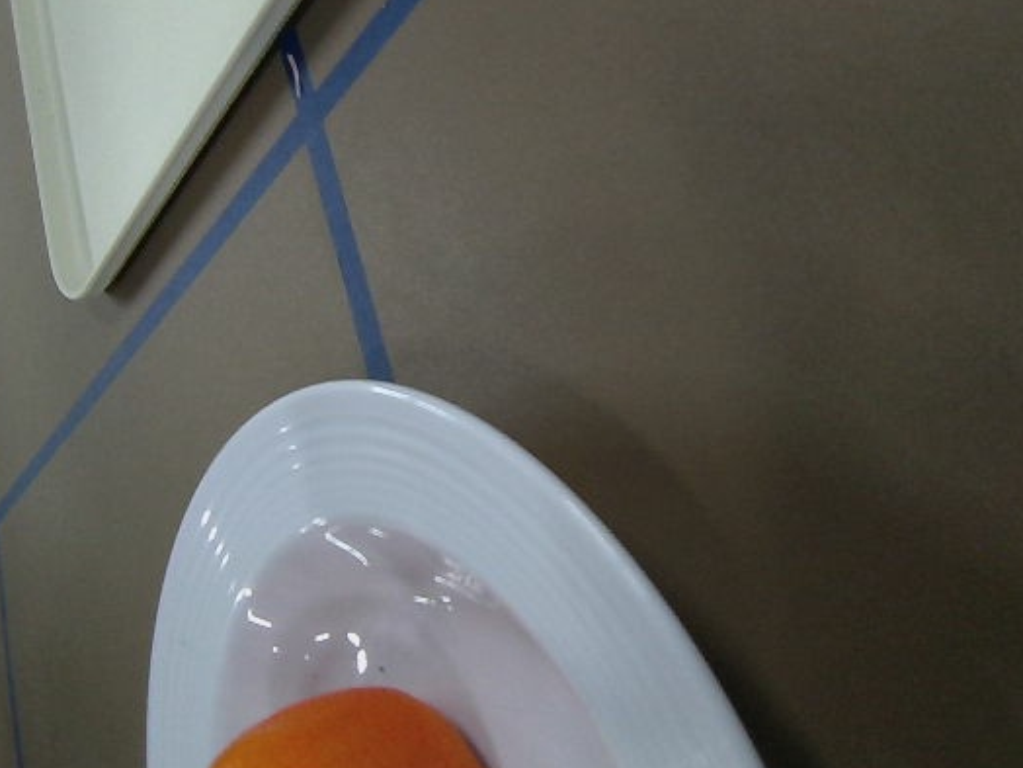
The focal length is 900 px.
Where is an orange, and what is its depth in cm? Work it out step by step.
Pixel: (369, 753)
Opposite edges: (221, 754), (475, 754)
Size in the image = 475 − 221 = 254 px
Real size ≈ 5.5 cm
Distance from the camera = focal length × real size / size in the image = 900 × 5.5 / 254 = 19.5 cm
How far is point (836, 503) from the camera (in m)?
0.149
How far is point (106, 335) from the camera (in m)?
0.399
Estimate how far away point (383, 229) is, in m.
0.243
